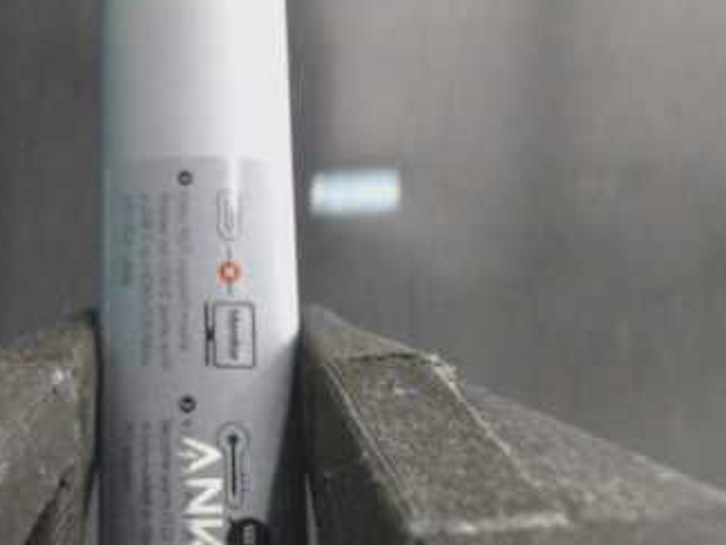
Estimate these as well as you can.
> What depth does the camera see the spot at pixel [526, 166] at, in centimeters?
30.1
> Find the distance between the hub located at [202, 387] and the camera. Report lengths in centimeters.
14.3
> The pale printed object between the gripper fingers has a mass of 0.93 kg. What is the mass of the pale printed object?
0.93 kg
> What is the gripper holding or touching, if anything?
It appears to be holding a pale object with printed text and diagrams on it.
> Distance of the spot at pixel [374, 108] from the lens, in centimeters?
29.6
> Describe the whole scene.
A pale, smooth object with printed text and small diagrams stands upright between two rough, dark grey gripper fingers. Behind it is a blurry grey background with a small bright patch to the right of the object. The picture is soft and most of the small print can't be read.
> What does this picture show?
It shows a close view of a pale, printed object between two dark grey gripper fingers against a blurry grey background.
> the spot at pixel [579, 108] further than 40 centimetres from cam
No
